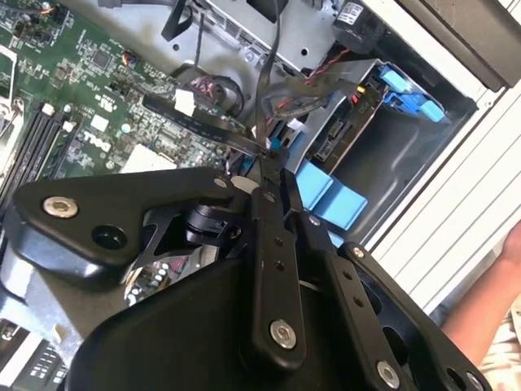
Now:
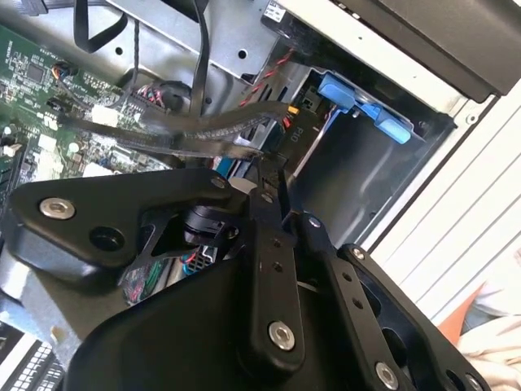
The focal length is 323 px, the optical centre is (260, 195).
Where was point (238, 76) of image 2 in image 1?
[299, 70]
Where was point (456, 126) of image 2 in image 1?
[478, 108]
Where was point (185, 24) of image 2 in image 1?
[263, 23]
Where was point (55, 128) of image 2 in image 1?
[110, 110]
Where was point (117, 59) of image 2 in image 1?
[173, 54]
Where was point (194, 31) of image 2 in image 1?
[269, 30]
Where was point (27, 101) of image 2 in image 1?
[88, 83]
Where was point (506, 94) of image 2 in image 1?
[513, 86]
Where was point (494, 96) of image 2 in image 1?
[504, 88]
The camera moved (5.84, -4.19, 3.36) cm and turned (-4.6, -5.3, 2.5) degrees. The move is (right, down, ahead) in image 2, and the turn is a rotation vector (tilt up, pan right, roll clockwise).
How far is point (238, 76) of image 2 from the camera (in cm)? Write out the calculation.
Match in image 1: (299, 70)
Lens distortion: small
Without the rotation = (299, 70) rotated by (4.6, 5.3, -2.5) degrees = (325, 35)
Parallax in x = 325 − 238 = 87 px
Pixels from centre = 325 − 260 = 65 px
Depth = (focal length × move right − pixels from centre × move ahead) / parallax = (323 × 5.84 − 65 × 3.36) / 87 = (1886.32 − 218.4) / 87 = 1667.92 / 87 = 19.2 cm
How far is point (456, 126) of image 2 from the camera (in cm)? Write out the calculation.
Match in image 1: (478, 108)
Lens distortion: small
Without the rotation = (478, 108) rotated by (4.6, 5.3, -2.5) degrees = (526, 61)
Parallax in x = 526 − 456 = 70 px
Pixels from centre = 526 − 260 = 266 px
Depth = (focal length × move right − pixels from centre × move ahead) / parallax = (323 × 5.84 − 266 × 3.36) / 70 = (1886.32 − 893.76) / 70 = 992.56 / 70 = 14.2 cm
